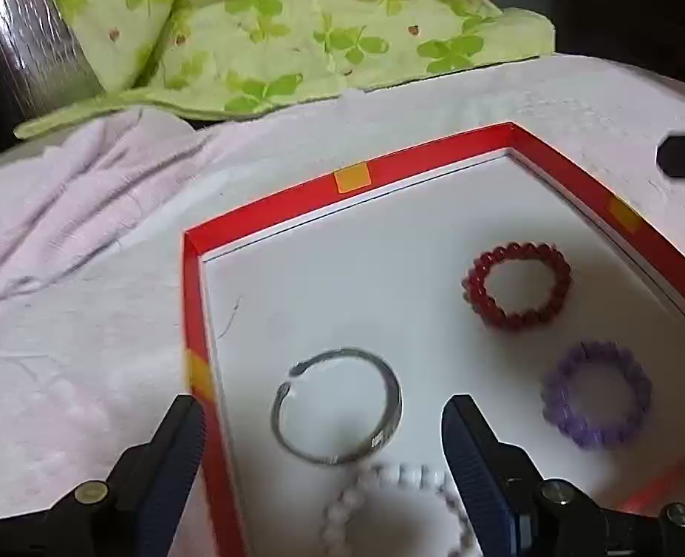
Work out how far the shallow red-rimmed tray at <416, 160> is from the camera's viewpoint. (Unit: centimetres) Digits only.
32.7
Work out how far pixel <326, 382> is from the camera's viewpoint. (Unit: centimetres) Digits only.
22.4
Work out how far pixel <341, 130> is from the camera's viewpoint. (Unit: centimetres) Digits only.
45.4
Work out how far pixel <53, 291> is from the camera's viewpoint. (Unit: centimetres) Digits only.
36.6
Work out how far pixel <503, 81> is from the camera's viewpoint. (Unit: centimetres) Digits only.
49.6
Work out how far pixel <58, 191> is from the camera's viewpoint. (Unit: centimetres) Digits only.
38.8
